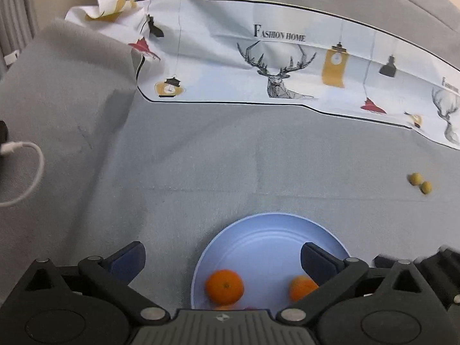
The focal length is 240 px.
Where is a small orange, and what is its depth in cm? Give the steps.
Pixel: (225, 285)
Endpoints: (205, 291), (243, 283)
Span in the image = √((243 − 205)² + (291 − 283)²) = 39 px
True span ≈ 3.7 cm
Depth = focal length × true span / span in the image = 240 × 3.7 / 39 = 22.8 cm
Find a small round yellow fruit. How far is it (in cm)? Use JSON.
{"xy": [416, 179], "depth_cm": 35.7}
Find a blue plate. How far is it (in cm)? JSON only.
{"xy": [260, 246], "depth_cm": 26.6}
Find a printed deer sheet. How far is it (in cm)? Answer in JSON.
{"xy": [203, 50], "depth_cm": 45.3}
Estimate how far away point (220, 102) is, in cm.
43.2
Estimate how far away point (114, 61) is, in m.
0.27
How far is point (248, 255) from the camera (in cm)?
25.8
